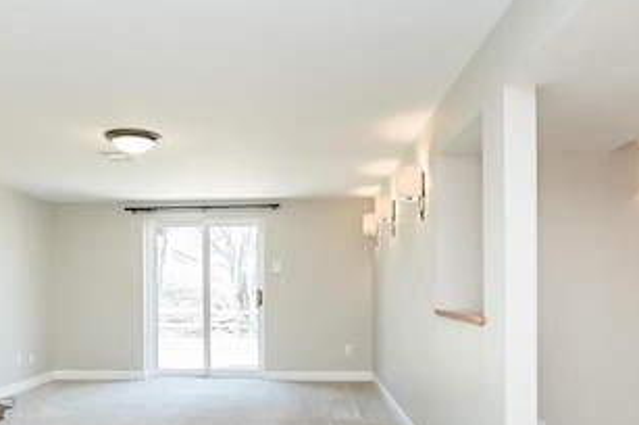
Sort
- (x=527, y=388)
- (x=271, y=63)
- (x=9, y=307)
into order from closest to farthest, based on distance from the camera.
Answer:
(x=527, y=388), (x=271, y=63), (x=9, y=307)

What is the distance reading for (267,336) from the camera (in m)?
7.00

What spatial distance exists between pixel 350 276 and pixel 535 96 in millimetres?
4813

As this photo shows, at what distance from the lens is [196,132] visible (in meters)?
4.02

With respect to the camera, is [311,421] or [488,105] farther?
[311,421]

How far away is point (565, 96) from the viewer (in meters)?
2.59

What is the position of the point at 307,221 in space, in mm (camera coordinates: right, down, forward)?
(-188, 148, 7182)

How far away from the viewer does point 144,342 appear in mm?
6872

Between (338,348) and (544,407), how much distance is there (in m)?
3.71

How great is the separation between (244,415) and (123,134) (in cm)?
258

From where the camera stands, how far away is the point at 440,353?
3401 mm

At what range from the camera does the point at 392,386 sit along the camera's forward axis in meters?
5.26

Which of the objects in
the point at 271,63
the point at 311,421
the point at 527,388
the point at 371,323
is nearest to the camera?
the point at 527,388

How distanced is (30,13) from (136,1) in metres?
0.44

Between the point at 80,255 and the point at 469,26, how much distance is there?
5.80 m

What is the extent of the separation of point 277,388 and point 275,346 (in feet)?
2.66

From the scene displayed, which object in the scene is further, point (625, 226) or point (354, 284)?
point (354, 284)

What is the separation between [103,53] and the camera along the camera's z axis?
2.67 m

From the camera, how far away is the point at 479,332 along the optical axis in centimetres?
267

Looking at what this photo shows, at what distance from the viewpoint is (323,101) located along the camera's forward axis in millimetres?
3467

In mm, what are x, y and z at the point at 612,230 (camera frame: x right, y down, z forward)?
(1678, 136, 3674)

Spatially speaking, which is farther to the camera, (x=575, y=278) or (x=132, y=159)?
(x=132, y=159)

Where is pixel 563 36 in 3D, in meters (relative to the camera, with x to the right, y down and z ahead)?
(0.73, -0.52, 2.00)
